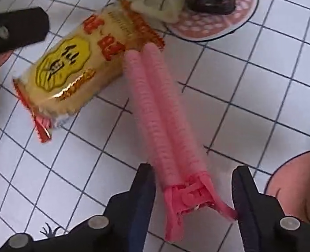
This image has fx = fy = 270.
Input: What distance is the yellow snack pack at (80, 64) from the camera at, in cm? Answer in JSON.
Output: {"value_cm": 15.6}
Input: Say the depth of the spot at (113, 94). [cm] Answer in JSON.
Output: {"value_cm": 17.3}
Input: Tell me how far into the scene the pink hair clip at (167, 107) sits, measured from the camera. [cm] Answer in JSON.
Output: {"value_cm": 13.7}
Input: I want to know how far the bench at (274, 76) is from the camera. [cm] Answer in JSON.
Output: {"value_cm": 15.0}
Input: So how far away from us is the spot at (92, 49) in this picture, in cm? Answer in JSON.
Output: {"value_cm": 15.7}
Input: How far away from the viewer does the spot at (179, 195) sit, in cm? Answer in JSON.
Output: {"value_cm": 11.7}
Input: Say how far the bench at (274, 76) is from the pink hair clip at (167, 107). [cm] Answer in JSON.
Output: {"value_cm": 6.9}
